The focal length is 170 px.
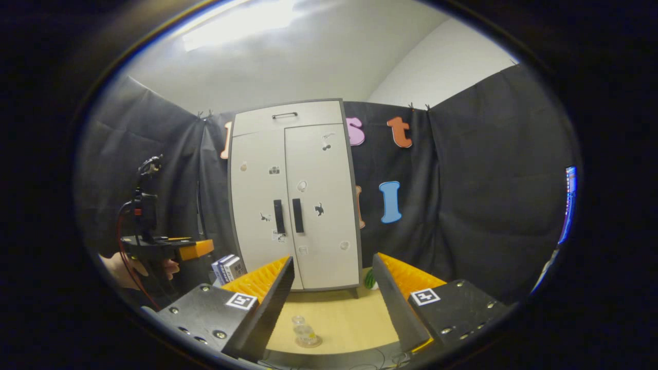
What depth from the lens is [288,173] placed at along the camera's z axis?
0.648m

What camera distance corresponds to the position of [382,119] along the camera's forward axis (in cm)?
109.2

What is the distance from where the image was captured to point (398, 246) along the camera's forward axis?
1054mm

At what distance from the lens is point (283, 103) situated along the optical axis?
2.228ft

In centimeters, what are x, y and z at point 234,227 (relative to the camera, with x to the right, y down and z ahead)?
(-41.6, 19.4, 61.8)

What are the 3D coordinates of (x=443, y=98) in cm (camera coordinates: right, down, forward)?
(98.8, -88.9, 96.6)

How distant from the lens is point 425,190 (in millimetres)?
1073

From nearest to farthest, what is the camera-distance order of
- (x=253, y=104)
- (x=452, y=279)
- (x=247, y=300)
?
1. (x=247, y=300)
2. (x=452, y=279)
3. (x=253, y=104)

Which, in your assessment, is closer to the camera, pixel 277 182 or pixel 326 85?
pixel 277 182

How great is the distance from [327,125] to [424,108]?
119.2cm

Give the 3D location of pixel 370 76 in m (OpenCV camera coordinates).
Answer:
(0.607, -1.911, 1.876)

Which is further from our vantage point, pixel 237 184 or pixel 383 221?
pixel 383 221

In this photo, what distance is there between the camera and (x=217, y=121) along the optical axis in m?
0.951

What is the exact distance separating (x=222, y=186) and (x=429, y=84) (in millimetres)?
2056

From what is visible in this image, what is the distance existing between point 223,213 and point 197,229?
10.27 inches

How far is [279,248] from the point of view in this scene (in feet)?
2.062

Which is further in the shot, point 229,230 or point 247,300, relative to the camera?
point 229,230

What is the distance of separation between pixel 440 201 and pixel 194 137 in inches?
76.29

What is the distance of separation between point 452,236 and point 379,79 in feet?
8.302

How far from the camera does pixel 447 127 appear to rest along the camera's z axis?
0.966 metres

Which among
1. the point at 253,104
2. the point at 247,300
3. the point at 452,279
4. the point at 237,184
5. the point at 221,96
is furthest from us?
the point at 253,104

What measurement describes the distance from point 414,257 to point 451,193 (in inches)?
24.29

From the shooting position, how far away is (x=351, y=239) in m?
0.653
